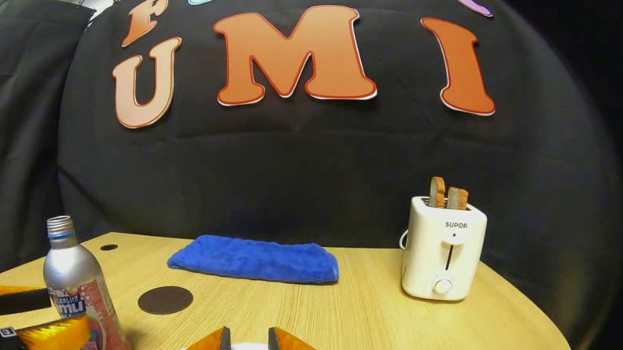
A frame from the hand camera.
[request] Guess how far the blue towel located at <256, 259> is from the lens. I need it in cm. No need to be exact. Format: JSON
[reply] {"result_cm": 48}
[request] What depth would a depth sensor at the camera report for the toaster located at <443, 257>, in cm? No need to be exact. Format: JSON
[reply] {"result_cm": 33}
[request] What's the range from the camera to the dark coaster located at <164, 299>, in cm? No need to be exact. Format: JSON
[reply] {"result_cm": 31}
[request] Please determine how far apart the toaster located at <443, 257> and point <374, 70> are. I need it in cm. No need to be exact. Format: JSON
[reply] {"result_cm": 43}
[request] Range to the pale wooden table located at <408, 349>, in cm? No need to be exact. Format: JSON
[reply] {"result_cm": 22}
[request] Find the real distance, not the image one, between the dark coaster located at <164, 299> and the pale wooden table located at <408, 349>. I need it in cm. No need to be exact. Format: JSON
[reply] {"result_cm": 39}
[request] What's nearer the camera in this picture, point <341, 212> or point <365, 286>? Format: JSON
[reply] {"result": "point <365, 286>"}
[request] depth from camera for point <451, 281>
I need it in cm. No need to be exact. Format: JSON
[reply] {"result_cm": 32}
